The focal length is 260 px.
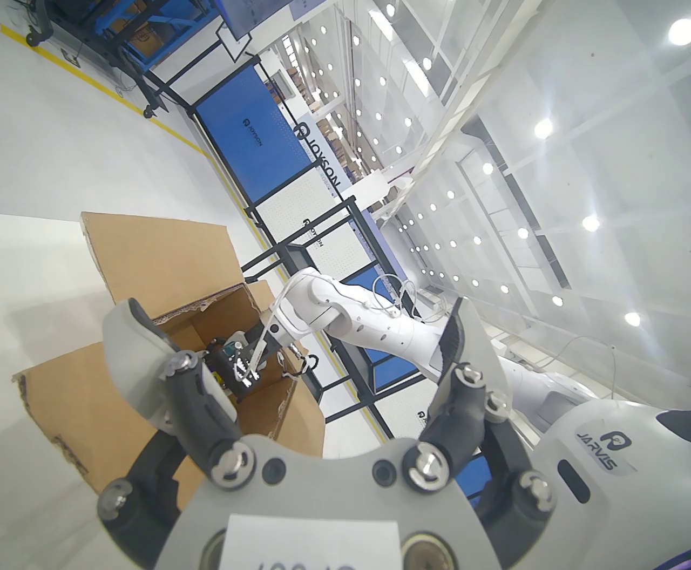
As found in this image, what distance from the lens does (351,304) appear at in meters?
0.438

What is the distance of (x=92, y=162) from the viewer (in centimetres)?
131.7

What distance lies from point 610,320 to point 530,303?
1.499 m

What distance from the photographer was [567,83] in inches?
128.43

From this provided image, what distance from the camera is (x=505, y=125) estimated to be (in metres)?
4.291

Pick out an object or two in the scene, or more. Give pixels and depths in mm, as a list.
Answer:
- box (155, 260): 303 mm

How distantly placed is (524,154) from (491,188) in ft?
2.677

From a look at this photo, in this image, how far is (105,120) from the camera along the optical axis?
5.227 ft

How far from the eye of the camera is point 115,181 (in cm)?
142.0

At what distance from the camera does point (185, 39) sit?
7.674ft

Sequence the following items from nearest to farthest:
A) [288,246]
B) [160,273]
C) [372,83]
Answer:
[160,273] → [288,246] → [372,83]

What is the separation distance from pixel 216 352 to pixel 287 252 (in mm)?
719

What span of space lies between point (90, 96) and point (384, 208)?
540.7 centimetres

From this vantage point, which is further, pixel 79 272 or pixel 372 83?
pixel 372 83

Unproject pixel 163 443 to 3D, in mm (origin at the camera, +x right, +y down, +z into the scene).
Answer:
(-53, 49, 79)

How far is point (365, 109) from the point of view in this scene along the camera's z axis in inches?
226.12

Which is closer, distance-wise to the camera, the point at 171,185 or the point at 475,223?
the point at 171,185

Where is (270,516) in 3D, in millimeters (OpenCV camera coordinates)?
(-13, 48, 52)
